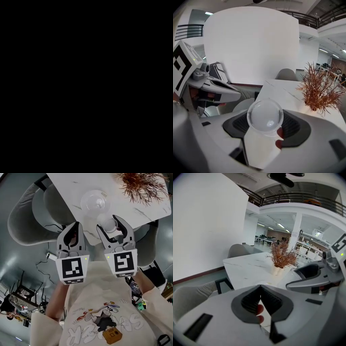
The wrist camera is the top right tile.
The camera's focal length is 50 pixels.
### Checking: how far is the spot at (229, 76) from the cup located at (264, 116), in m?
approximately 2.28 metres

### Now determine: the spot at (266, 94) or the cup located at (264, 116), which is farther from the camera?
the spot at (266, 94)

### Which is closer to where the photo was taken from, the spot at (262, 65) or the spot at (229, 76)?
the spot at (262, 65)

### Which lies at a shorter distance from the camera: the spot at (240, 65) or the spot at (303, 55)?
the spot at (240, 65)

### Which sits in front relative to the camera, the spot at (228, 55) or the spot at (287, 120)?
the spot at (287, 120)

